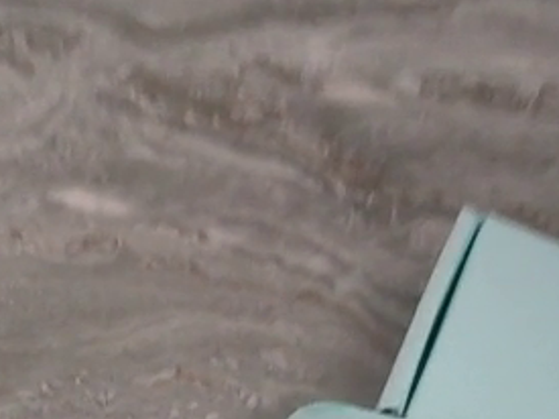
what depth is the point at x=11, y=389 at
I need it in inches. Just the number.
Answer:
10.3
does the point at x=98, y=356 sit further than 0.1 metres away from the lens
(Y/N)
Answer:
Y
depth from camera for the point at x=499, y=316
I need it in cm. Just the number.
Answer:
26.7
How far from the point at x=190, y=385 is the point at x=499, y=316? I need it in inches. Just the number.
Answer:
4.3
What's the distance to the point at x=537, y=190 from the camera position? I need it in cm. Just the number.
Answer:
38.6
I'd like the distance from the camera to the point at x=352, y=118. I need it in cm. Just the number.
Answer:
40.2
